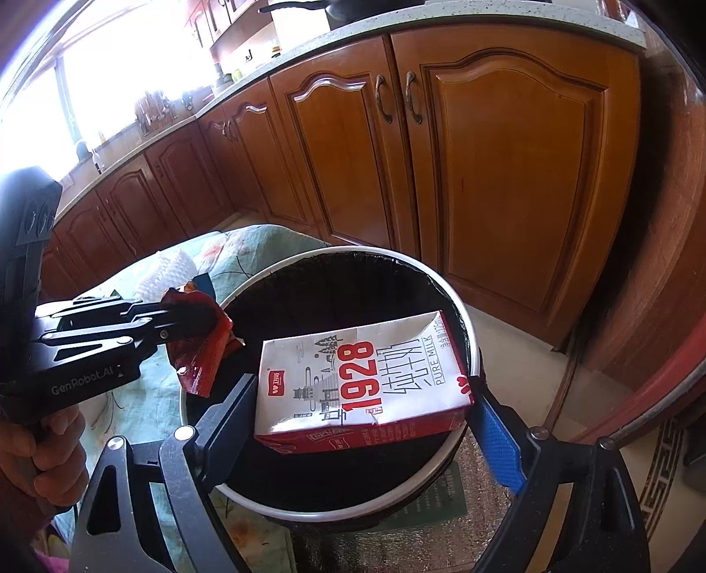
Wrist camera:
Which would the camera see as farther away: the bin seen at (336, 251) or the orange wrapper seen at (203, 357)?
bin
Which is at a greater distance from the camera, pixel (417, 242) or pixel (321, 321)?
pixel (417, 242)
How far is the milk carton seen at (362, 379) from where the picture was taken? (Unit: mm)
102
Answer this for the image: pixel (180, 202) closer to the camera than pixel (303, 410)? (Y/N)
N
